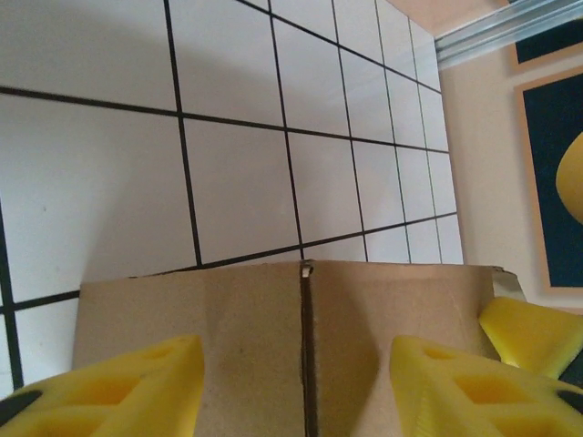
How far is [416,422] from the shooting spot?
73 mm

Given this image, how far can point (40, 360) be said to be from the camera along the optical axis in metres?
0.166

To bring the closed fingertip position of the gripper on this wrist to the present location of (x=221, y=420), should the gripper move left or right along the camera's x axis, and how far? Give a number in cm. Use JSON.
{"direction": "left", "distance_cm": 1.9}

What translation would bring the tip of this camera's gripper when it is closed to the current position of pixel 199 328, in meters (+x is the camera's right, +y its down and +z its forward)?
(-0.028, -0.003, 0.012)

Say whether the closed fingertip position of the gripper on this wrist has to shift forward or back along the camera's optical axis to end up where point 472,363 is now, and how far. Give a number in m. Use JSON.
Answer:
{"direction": "back", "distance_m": 0.020}

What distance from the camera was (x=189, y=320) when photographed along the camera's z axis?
0.110m

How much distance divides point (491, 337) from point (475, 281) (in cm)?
2.4

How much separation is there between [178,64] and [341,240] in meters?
0.207

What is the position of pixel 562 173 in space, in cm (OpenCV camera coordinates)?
(40.6, -7.0, 53.1)

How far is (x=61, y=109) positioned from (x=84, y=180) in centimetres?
3.7

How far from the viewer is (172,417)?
7.0 cm

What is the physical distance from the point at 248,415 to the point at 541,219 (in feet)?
2.017

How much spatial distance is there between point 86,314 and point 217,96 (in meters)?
0.165

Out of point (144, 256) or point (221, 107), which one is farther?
point (221, 107)

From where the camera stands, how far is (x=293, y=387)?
7.9cm

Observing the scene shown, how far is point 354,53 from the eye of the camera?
1.322ft

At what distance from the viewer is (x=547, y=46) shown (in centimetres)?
53.0

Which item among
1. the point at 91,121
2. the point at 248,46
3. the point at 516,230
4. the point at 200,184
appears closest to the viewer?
the point at 91,121

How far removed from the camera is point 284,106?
12.12 inches

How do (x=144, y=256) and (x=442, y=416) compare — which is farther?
(x=144, y=256)

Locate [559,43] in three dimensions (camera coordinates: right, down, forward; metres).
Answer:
(0.394, -0.259, 0.521)

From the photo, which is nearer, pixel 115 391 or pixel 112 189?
pixel 115 391

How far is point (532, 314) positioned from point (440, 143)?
47.3cm

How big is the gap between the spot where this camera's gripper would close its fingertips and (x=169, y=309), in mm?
49

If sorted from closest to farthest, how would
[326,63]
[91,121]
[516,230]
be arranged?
[91,121]
[326,63]
[516,230]

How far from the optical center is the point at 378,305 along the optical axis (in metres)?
0.101

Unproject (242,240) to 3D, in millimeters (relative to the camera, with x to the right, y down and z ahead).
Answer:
(-34, 15, 261)
